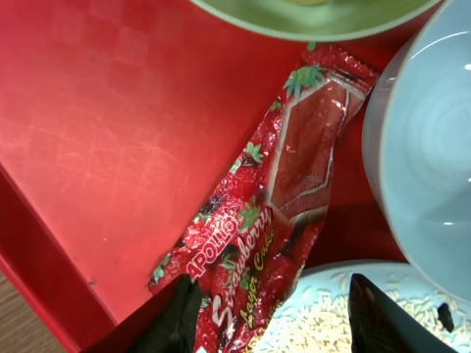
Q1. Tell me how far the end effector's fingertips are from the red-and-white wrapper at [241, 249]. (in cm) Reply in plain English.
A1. From the end effector fingertips to the red-and-white wrapper at [241, 249] it is 4.8 cm.

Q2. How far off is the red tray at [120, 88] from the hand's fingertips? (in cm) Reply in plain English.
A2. Right now, the red tray at [120, 88] is 10.2 cm from the gripper tips.

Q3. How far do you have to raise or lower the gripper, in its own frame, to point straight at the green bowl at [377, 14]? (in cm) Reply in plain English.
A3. The gripper's vertical error to the green bowl at [377, 14], expressed in its own frame, is 7.4 cm up.

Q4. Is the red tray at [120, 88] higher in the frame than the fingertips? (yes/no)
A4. Yes.

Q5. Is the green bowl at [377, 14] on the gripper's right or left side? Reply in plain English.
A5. In the photo, the green bowl at [377, 14] is found to the right of the gripper.

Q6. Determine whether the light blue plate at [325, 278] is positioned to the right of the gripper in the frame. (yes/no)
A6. yes

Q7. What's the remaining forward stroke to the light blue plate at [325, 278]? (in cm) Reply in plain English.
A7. Along the tool axis, the light blue plate at [325, 278] sits beyond the tool tip by 4.4 cm.

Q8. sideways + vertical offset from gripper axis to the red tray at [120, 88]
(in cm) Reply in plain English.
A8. The in-plane displacement from the gripper axis to the red tray at [120, 88] amounts to 6.4 cm left and 4.7 cm up.

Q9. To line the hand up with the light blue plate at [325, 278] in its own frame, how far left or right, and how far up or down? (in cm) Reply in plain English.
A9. Aligning the claw with the light blue plate at [325, 278] in the gripper's own frame takes 2.5 cm right and 3.8 cm down.

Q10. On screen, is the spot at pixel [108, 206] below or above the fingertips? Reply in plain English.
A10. In the image, the spot at pixel [108, 206] is above the fingertips.

